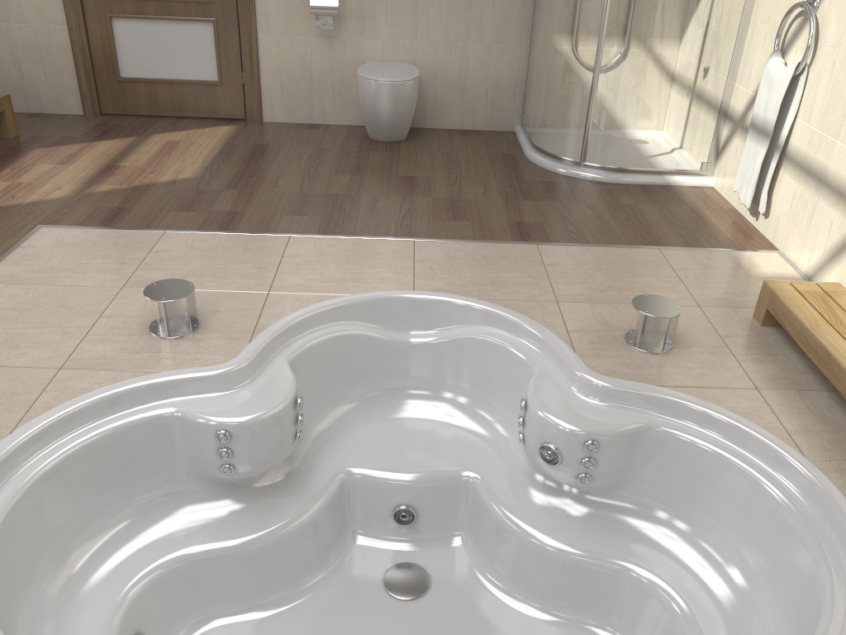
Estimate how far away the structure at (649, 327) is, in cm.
230.6
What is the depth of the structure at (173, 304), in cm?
226.6
